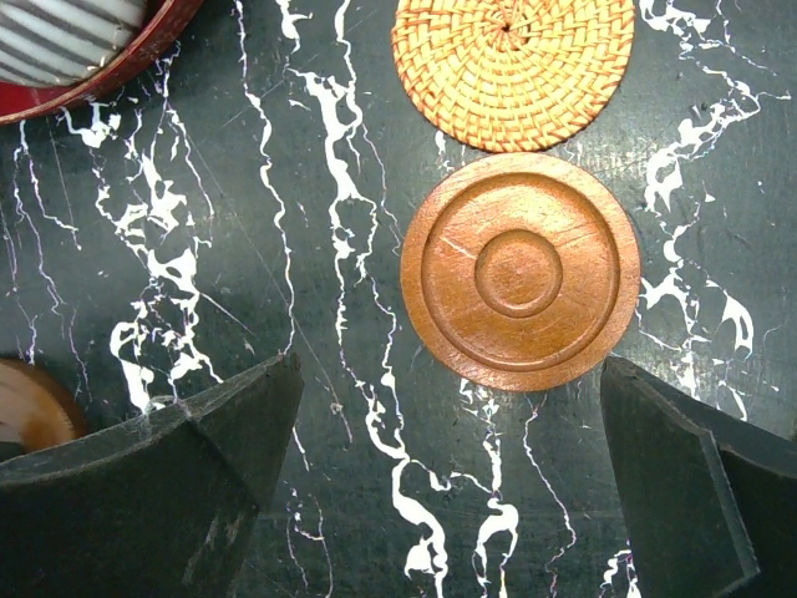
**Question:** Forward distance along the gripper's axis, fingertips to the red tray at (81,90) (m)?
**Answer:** 0.153 m

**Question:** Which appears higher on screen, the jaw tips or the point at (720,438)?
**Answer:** the jaw tips

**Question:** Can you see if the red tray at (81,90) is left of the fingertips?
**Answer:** yes

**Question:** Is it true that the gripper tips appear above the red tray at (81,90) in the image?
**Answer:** no

